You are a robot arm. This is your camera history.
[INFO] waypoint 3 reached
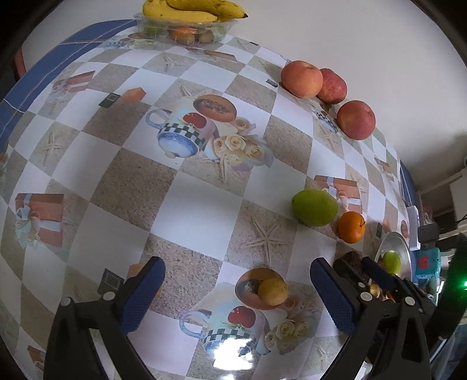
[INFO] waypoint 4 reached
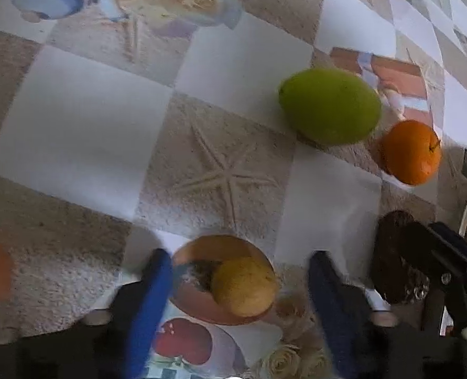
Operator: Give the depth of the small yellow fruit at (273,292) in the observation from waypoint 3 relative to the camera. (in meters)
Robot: 0.13
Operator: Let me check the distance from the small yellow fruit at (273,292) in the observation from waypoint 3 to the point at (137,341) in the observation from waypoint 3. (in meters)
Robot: 0.13
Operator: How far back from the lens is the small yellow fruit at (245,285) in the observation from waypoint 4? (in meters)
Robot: 0.12
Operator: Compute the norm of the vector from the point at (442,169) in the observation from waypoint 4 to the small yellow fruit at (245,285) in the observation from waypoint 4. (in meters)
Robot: 0.19
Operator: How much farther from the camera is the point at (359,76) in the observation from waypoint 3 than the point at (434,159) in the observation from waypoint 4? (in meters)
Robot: 0.10
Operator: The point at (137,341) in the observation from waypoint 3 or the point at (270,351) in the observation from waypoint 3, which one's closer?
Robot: point at (137,341) in the observation from waypoint 3
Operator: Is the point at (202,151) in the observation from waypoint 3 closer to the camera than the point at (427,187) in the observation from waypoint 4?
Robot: Yes
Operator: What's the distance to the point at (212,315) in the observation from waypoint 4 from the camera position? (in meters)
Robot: 0.13
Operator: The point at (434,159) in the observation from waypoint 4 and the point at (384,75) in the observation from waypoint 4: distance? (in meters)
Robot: 0.07
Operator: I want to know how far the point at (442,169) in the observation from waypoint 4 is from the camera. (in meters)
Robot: 0.21
